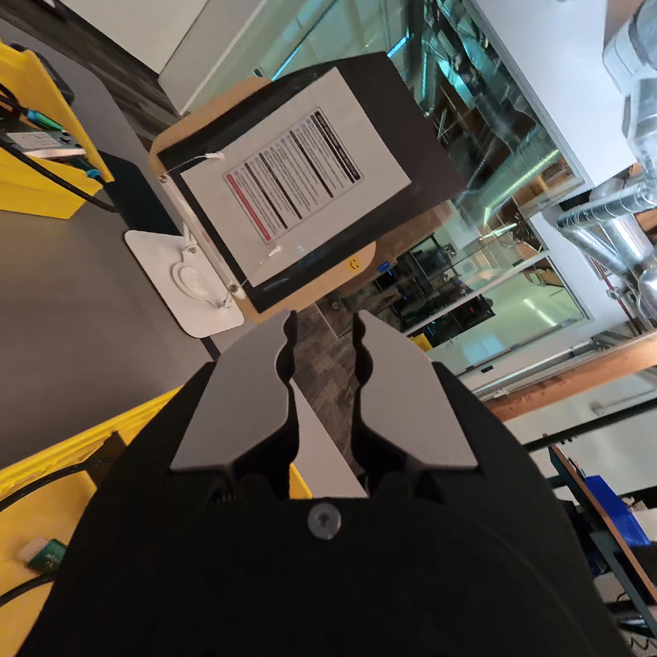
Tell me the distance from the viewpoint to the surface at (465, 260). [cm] roughly 476.8 centimeters
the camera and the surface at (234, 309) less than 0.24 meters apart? no
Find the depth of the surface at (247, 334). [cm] roughly 10.9 centimeters
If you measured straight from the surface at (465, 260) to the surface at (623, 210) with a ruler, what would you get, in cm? roughly 266.4 centimeters
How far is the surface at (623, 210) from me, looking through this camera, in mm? roughly 2120 millimeters
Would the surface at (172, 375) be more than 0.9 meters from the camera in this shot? no
